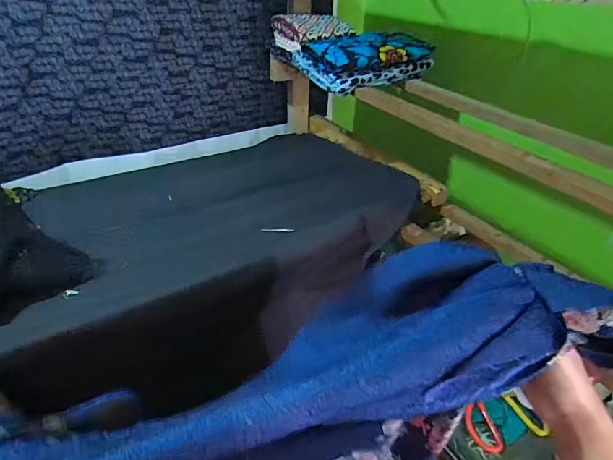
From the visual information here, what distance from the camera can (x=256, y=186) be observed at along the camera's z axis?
103.0 centimetres

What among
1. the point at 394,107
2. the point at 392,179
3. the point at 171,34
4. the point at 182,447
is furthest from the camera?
the point at 171,34

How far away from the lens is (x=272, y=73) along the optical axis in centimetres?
115.1

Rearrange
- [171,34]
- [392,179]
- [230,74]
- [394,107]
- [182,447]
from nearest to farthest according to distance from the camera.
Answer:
[182,447], [394,107], [392,179], [171,34], [230,74]

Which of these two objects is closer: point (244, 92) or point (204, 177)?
point (204, 177)

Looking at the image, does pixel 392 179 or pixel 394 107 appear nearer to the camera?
pixel 394 107

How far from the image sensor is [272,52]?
1.113 metres

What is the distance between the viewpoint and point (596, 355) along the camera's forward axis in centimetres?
35.2

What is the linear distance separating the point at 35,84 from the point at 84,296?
598 millimetres

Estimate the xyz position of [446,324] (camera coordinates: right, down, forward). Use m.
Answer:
(0.107, 0.073, 0.322)

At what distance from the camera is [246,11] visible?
1.107 meters

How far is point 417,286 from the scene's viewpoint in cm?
38.8

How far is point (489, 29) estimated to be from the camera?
1.135 m

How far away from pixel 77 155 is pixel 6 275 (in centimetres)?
55.2

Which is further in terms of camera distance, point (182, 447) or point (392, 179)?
point (392, 179)

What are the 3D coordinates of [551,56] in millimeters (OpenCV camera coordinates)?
(625, -443, 1084)

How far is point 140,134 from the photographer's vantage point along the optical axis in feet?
3.661

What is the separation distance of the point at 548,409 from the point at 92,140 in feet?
3.661

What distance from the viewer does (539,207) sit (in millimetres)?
1030

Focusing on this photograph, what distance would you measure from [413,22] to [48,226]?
1.110 meters

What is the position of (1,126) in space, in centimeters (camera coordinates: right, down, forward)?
(-70.6, -24.0, 92.7)

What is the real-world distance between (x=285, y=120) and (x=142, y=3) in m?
0.501

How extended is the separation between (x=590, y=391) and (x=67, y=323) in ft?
2.193
